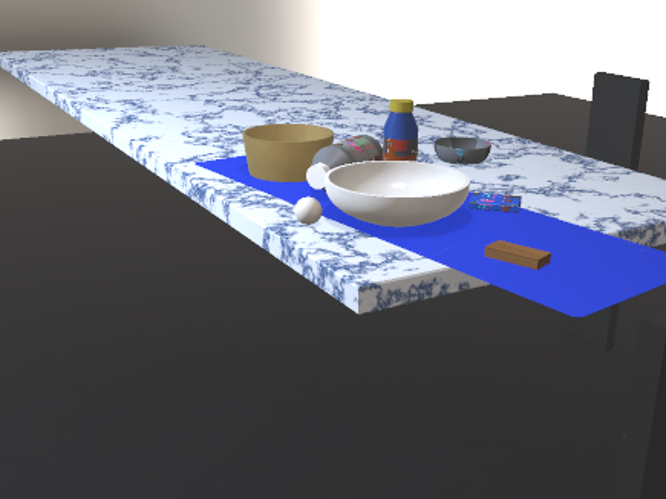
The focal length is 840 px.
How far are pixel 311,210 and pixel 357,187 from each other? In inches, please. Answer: 4
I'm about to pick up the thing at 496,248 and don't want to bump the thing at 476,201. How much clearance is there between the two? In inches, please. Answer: 6
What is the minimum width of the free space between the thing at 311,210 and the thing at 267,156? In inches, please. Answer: 6
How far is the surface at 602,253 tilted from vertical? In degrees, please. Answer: 90
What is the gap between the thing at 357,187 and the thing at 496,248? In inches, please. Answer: 3
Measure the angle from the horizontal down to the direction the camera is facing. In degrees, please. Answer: 19
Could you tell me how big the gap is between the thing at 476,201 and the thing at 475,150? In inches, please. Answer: 7
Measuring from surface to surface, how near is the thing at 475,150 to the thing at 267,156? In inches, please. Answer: 7
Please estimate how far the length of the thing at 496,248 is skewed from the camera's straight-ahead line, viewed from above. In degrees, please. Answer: 49
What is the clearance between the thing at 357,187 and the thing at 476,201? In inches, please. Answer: 1
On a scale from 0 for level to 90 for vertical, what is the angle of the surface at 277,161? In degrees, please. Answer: 82
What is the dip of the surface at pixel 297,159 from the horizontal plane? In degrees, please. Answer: 82
